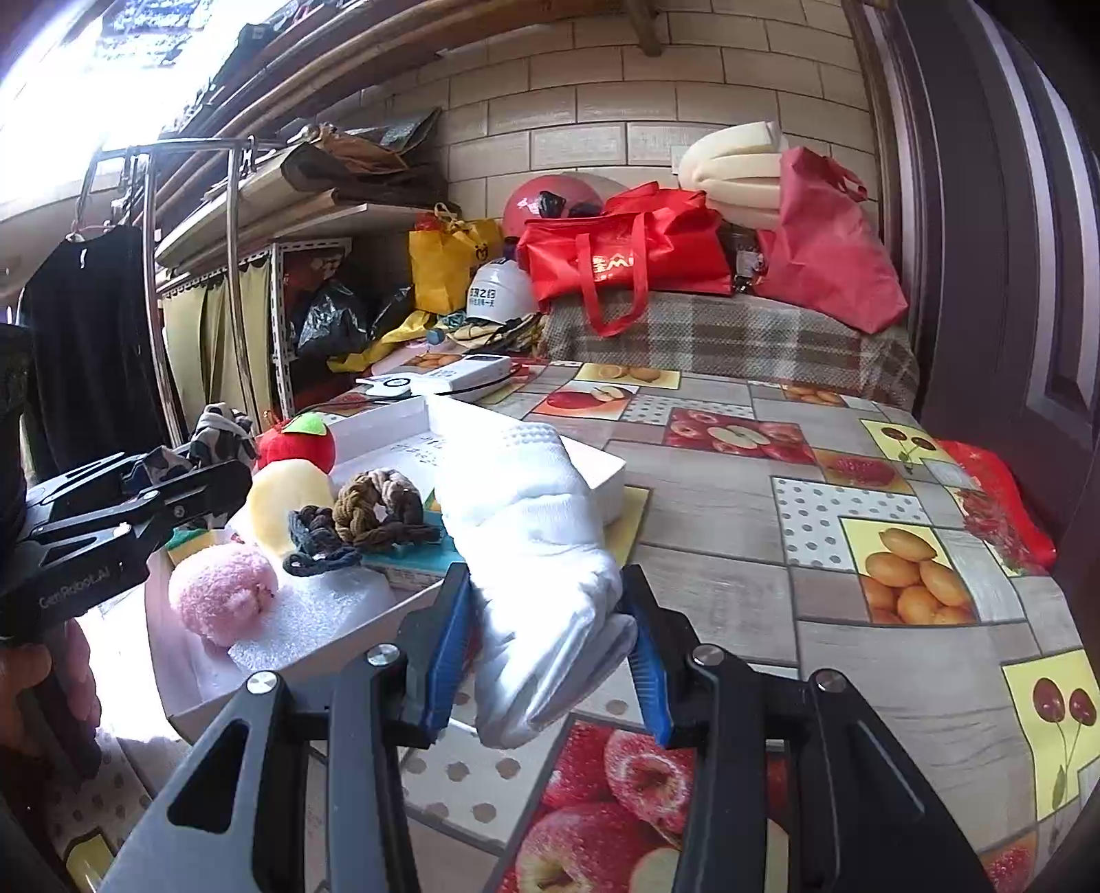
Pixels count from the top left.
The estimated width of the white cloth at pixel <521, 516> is 4 centimetres.
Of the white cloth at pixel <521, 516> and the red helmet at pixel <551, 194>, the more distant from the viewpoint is the red helmet.
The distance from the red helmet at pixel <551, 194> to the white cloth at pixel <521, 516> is 92 centimetres.
